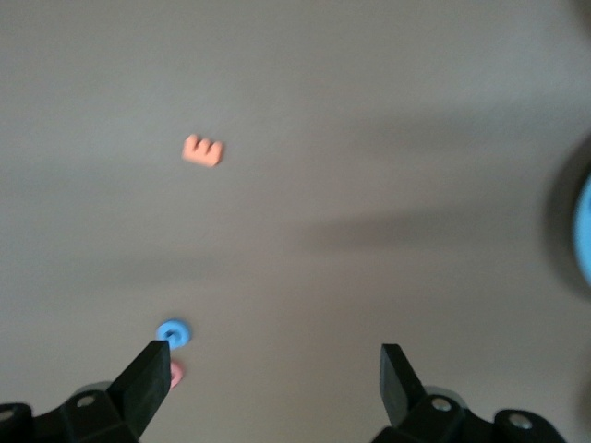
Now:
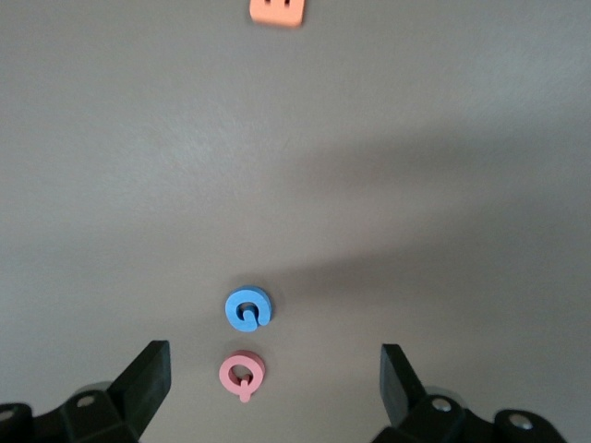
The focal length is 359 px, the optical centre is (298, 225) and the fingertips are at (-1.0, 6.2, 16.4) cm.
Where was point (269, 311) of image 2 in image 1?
[188, 336]
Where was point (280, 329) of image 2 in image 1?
[195, 347]
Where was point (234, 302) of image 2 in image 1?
[163, 329]
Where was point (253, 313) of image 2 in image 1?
[176, 336]
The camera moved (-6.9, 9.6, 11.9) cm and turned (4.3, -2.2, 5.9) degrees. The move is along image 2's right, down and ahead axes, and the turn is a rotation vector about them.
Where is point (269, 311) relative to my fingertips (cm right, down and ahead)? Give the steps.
Same point in image 1: (188, 336)
Lens distortion: small
Without the rotation = (188, 336) rotated by (-4.3, 2.2, -5.9) degrees = (214, 375)
Disparity in y = 375 - 311 = 64 px
Pixels from centre = 375 - 225 = 150 px
Depth = (focal length * move down - pixels from centre * move ahead) / disparity = (359 * 9.6 - 150 * 11.9) / 64 = (3446.4 - 1785) / 64 = 1661.4 / 64 = 26.0 cm
Right of the camera = (x - centre x) * depth / focal length = (269 - 298) * 26.0 / 359 = -2.1 cm
Down from the camera = (y - centre y) * depth / focal length = (311 - 225) * 26.0 / 359 = 6.2 cm
From the fingertips = (right, down, depth) - fingertips = (-2.1, 6.2, 26.0) - (-1.0, 6.2, 16.4) = (-1.1, 0.0, 9.6) cm
Between the fingers? no
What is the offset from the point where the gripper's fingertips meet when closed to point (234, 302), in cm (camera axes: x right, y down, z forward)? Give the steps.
Same point in image 1: (163, 329)
Lens distortion: small
Without the rotation = (163, 329) rotated by (-4.3, 2.2, -5.9) degrees = (188, 370)
Disparity in y = 370 - 302 = 68 px
Pixels from centre = 370 - 225 = 145 px
Depth = (focal length * move down - pixels from centre * move ahead) / disparity = (359 * 9.6 - 145 * 11.9) / 68 = (3446.4 - 1725.5) / 68 = 1720.9 / 68 = 25.3 cm
Right of the camera = (x - centre x) * depth / focal length = (234 - 298) * 25.3 / 359 = -4.5 cm
Down from the camera = (y - centre y) * depth / focal length = (302 - 225) * 25.3 / 359 = 5.4 cm
From the fingertips = (right, down, depth) - fingertips = (-4.5, 5.4, 25.3) - (-1.0, 6.2, 16.4) = (-3.5, -0.8, 8.9) cm
Between the fingers? no
